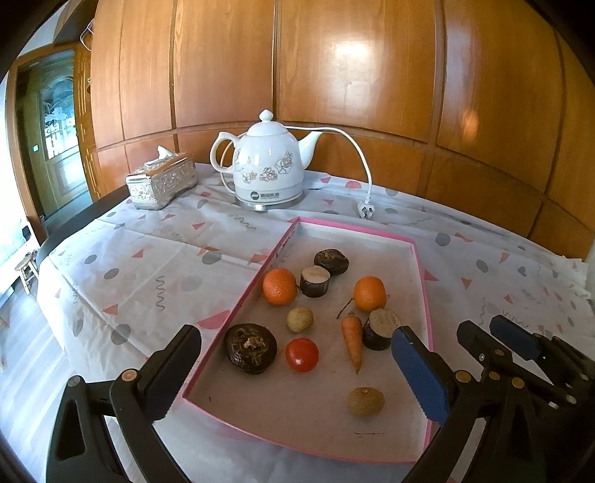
range to the spot at (371, 387) (cm)	15.7
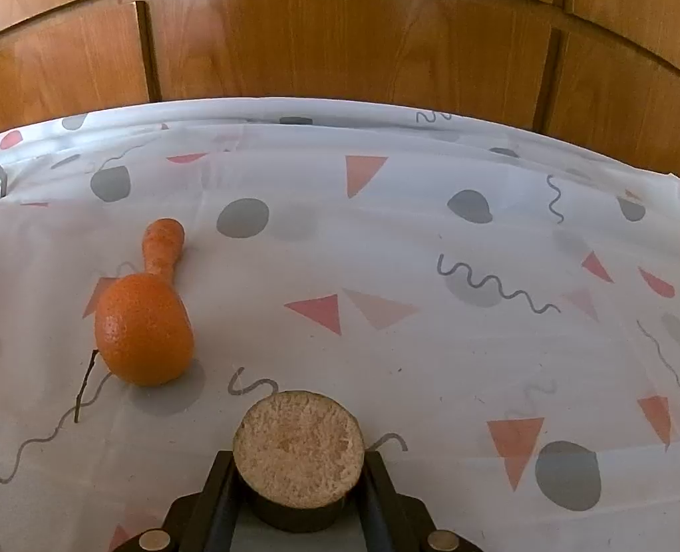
range to the spot at (402, 110) (cm)	35.6
